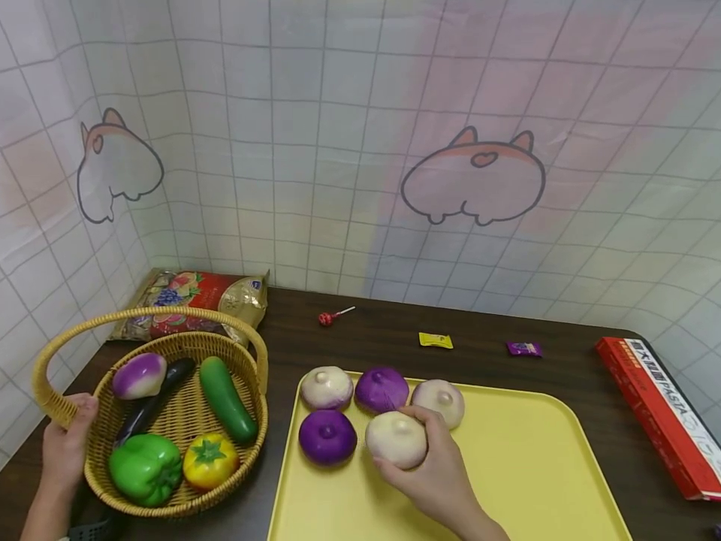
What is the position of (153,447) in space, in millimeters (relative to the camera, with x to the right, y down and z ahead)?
(-254, 243, 435)

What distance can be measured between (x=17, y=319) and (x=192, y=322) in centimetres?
25.4

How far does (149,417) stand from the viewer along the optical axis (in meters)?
0.52

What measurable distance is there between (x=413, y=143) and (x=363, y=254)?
0.25 m

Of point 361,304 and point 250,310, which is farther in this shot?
point 361,304

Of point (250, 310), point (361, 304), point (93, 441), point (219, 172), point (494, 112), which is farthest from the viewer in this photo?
point (361, 304)

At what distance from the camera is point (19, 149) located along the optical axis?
376 millimetres

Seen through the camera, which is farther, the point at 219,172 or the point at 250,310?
the point at 250,310

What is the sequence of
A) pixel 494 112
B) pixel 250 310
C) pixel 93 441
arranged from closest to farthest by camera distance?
pixel 93 441 < pixel 494 112 < pixel 250 310

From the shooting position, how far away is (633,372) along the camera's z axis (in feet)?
2.23

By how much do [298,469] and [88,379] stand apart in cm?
39.0

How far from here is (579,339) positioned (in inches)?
31.32

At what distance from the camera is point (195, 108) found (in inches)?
21.48

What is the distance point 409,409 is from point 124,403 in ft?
1.36

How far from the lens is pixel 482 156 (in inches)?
22.45

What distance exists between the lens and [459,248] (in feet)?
2.28

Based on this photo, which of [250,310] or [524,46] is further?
[250,310]

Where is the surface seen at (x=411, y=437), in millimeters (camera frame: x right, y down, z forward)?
(61, 223, 461)

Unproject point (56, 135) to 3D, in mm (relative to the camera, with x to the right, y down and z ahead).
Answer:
(-375, -186, 424)

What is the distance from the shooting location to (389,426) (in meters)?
0.47

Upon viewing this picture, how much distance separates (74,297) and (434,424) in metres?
0.55

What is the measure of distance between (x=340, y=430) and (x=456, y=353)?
30.2 cm

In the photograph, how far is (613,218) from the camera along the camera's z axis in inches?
24.92
